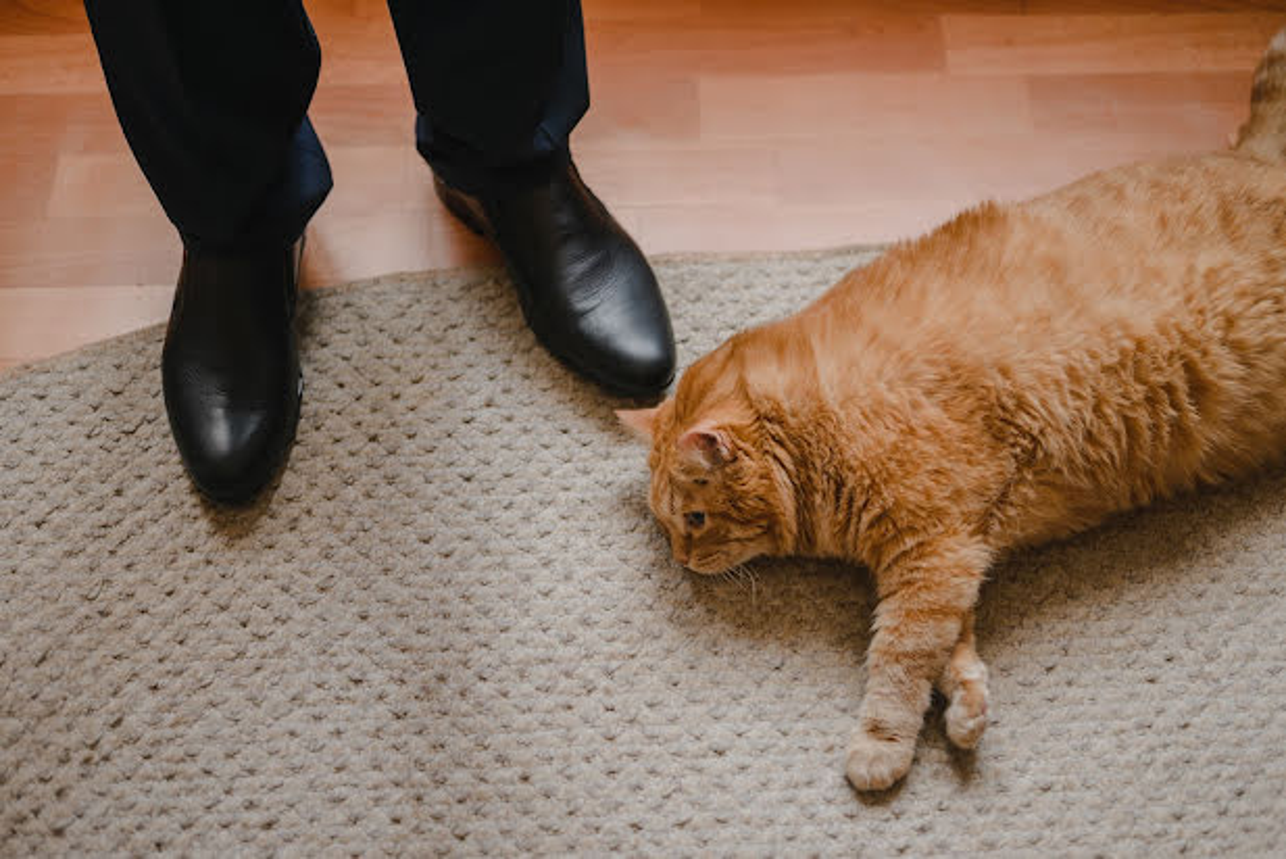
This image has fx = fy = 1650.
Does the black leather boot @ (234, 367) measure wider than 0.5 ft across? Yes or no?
no

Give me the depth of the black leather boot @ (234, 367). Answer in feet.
4.0 ft

